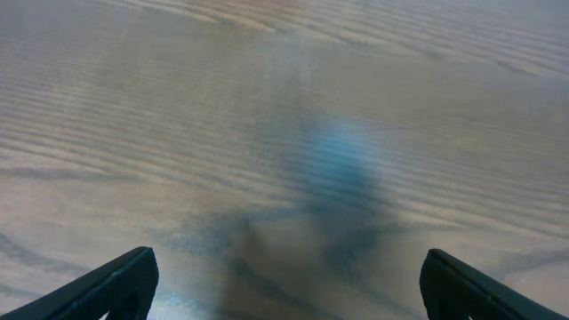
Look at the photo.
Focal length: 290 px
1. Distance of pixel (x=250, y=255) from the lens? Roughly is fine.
19cm.
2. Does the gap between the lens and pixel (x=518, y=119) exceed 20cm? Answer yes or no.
Yes.
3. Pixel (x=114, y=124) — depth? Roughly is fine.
23cm.
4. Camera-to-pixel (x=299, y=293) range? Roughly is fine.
19cm.
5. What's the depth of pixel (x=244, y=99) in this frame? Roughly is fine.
25cm.
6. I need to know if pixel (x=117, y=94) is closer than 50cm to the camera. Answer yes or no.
Yes.
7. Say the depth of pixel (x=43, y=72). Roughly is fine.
25cm.
